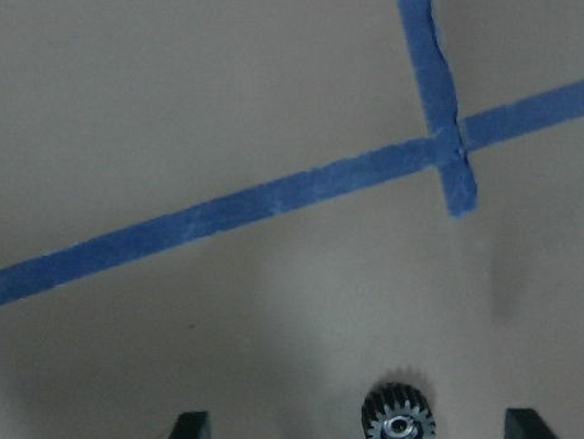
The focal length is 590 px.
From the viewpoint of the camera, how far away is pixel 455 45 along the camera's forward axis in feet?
0.531

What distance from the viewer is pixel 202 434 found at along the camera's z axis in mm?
140

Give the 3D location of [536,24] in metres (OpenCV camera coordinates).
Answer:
(0.067, -0.054, 0.161)

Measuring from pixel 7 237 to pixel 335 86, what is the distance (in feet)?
0.336

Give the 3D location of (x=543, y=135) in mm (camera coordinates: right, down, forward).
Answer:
(73, -24, 169)

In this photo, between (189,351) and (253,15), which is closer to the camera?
(253,15)

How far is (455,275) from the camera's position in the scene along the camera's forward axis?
179 millimetres

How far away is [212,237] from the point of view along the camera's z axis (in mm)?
173

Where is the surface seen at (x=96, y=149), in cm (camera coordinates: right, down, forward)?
(-5.4, -1.9, 16.6)

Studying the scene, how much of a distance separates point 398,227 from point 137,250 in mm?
76

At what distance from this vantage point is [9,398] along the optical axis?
184 millimetres

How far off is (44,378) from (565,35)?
0.182 m

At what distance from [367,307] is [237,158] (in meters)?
0.060

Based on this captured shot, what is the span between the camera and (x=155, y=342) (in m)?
0.181

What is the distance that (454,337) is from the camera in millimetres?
184

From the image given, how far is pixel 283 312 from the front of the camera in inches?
7.08

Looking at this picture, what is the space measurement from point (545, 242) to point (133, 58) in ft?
0.427

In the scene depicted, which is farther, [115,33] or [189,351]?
[189,351]

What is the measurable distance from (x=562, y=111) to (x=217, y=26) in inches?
3.93

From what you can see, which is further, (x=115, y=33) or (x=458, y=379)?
(x=458, y=379)

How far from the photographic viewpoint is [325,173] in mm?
170
